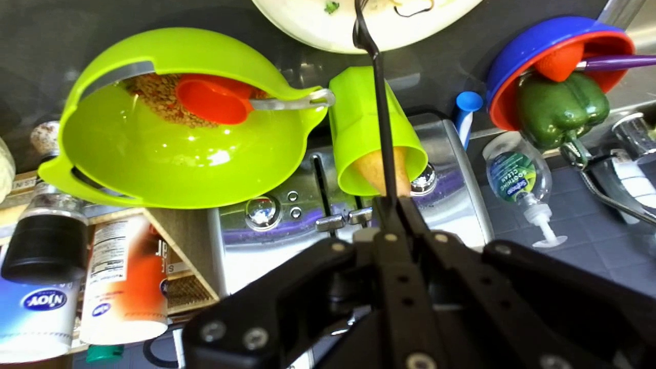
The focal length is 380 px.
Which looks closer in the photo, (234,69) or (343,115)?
(234,69)

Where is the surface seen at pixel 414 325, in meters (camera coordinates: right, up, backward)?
(0.018, -0.030, -0.078)

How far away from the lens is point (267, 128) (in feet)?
1.208

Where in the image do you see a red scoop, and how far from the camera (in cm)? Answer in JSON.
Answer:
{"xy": [218, 100], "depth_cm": 34.3}

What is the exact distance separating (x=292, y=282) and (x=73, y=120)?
0.832 feet

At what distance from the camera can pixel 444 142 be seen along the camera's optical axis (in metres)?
0.411

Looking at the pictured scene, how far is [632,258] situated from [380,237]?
26.53 inches

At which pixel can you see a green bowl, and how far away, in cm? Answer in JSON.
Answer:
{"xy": [184, 43], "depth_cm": 24.8}

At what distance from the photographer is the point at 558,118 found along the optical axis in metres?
0.377

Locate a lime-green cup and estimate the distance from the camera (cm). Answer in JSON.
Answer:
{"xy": [359, 112], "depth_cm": 34.2}

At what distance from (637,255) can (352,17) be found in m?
0.611

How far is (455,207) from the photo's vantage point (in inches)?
15.14

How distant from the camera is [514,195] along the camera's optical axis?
20.49 inches

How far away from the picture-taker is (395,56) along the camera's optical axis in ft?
1.240

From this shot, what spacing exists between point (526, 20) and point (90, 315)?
0.506 meters

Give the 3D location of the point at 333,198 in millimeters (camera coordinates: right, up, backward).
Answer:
(6, -14, -396)

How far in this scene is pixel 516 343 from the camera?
2.92 inches

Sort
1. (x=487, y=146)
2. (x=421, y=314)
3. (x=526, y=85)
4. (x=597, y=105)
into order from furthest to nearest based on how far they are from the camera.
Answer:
(x=487, y=146), (x=526, y=85), (x=597, y=105), (x=421, y=314)

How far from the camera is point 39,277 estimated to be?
315 millimetres

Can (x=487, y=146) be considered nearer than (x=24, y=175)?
No
